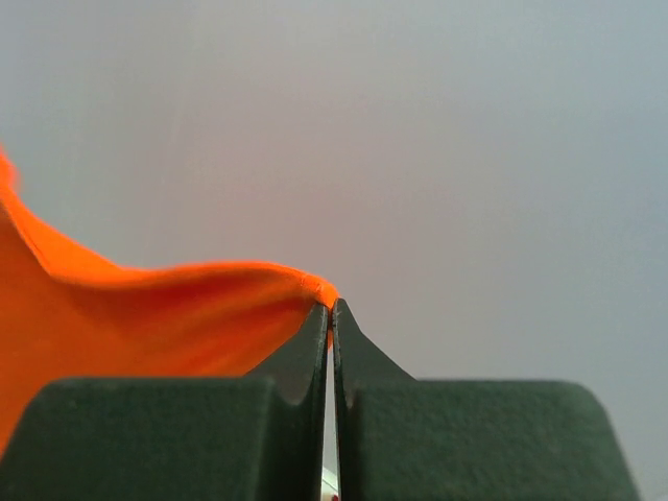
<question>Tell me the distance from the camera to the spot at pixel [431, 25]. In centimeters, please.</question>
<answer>42.4</answer>
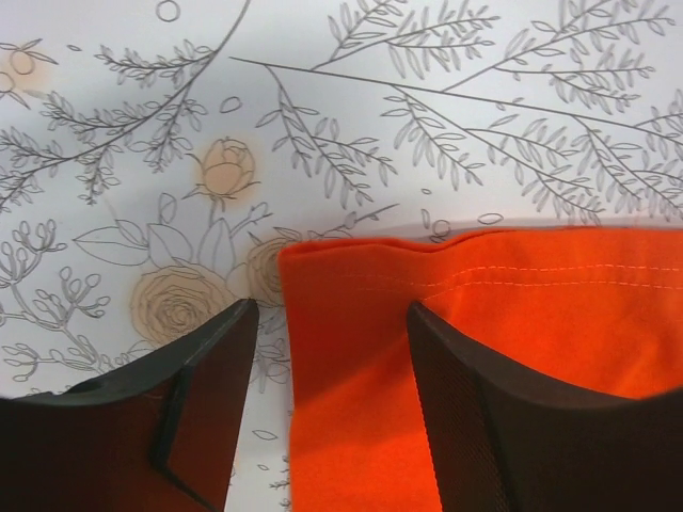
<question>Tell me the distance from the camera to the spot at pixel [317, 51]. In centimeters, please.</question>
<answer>12.3</answer>
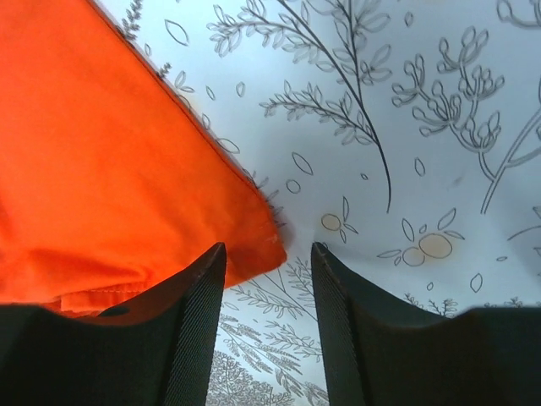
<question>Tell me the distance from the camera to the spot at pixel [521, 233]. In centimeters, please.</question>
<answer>11.9</answer>
